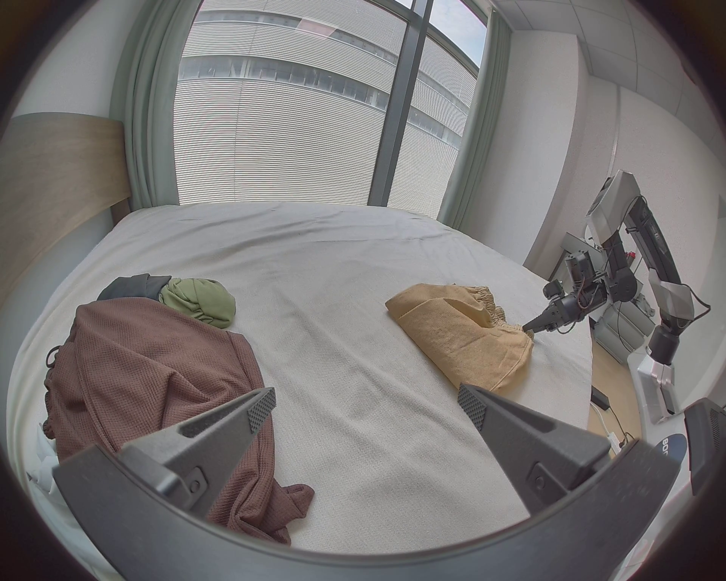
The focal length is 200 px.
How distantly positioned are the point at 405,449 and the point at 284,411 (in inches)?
5.40

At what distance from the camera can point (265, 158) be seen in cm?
92.8

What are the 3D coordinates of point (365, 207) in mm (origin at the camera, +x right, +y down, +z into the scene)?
(15, -551, 1239)

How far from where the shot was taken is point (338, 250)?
0.54 m

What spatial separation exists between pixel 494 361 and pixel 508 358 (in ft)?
0.09

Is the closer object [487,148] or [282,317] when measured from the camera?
[282,317]

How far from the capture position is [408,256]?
615 mm

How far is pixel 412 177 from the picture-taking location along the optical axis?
1463 mm

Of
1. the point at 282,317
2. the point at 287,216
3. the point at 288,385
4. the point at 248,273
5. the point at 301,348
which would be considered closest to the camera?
the point at 288,385

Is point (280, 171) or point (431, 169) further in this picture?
point (431, 169)

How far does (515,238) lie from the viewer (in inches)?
62.02

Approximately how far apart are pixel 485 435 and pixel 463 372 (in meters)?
0.20

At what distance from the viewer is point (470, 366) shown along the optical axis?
237mm

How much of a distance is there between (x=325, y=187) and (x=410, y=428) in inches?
54.96

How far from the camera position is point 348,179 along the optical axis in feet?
4.28

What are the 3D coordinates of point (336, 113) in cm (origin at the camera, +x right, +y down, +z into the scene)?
(-17.1, -113.6, 98.3)

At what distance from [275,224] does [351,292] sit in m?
0.44

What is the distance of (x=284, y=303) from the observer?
32.6cm

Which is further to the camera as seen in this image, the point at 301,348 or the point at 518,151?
the point at 518,151

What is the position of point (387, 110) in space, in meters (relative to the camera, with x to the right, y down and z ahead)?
(0.183, -1.344, 1.132)

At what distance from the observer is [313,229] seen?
65.2 centimetres

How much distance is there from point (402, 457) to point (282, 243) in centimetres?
53.3

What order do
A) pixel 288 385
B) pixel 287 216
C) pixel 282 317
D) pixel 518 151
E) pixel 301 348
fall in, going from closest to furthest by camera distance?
pixel 288 385
pixel 301 348
pixel 282 317
pixel 287 216
pixel 518 151
